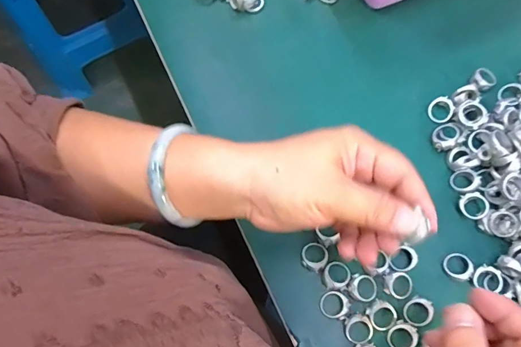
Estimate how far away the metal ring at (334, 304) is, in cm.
30.3
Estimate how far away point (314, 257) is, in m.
0.312
